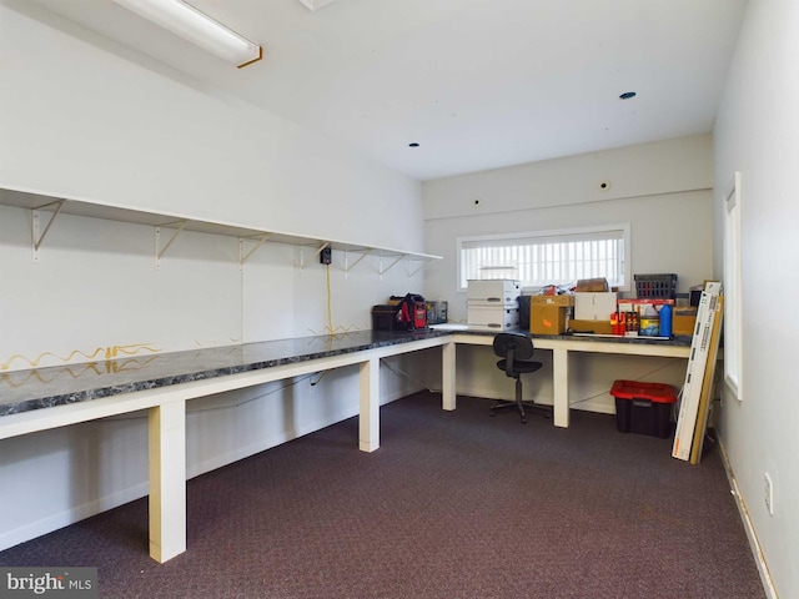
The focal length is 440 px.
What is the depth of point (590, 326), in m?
3.94
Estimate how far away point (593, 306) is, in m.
3.94
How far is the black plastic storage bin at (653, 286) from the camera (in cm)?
395.3
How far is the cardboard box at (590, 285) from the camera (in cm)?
409.4
